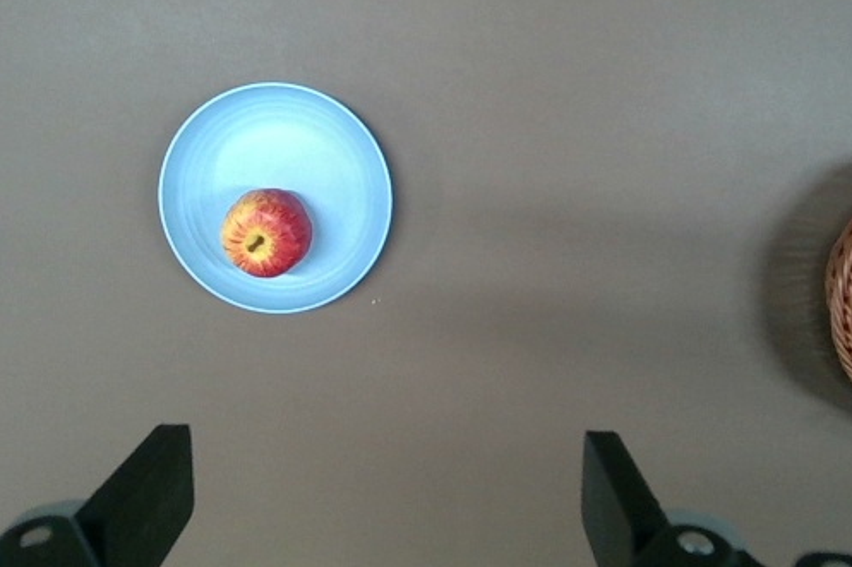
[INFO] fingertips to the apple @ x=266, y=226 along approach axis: 0.37 metres
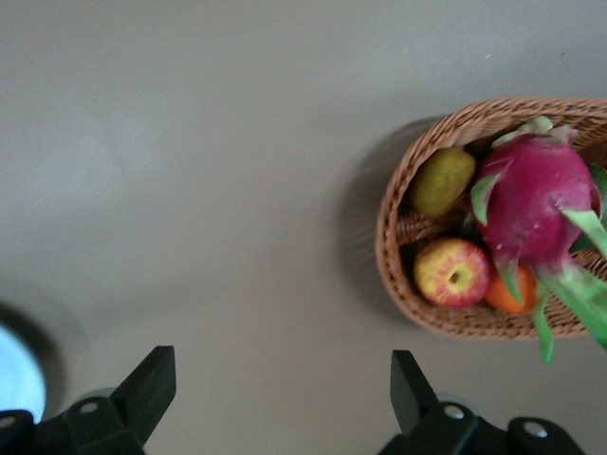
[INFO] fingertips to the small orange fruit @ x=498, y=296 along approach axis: 0.20 metres
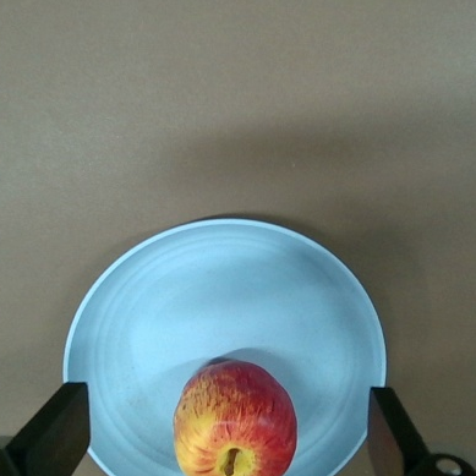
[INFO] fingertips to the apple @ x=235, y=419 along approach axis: 0.09 metres
